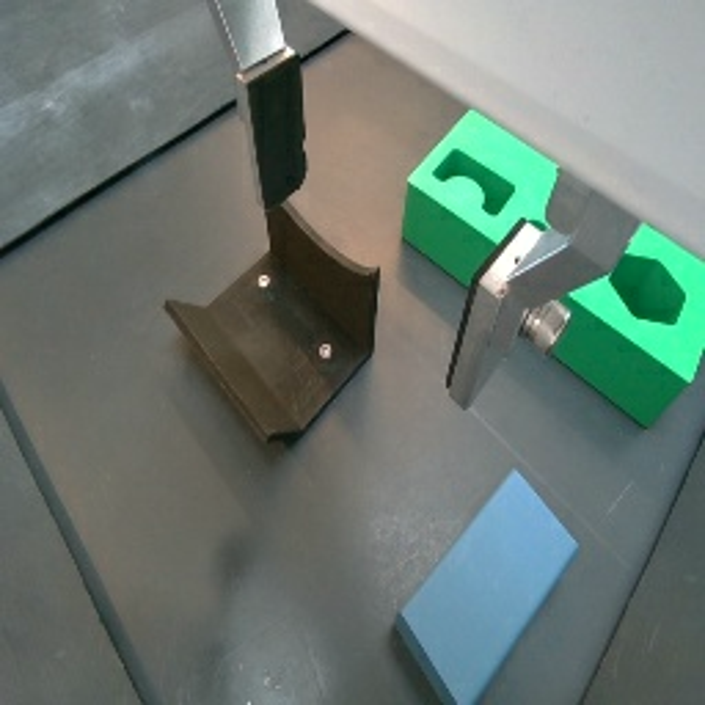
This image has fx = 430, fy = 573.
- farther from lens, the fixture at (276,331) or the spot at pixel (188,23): the spot at pixel (188,23)
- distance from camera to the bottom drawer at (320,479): bottom drawer not found
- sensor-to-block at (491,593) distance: 23.8 cm
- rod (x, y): not in this picture
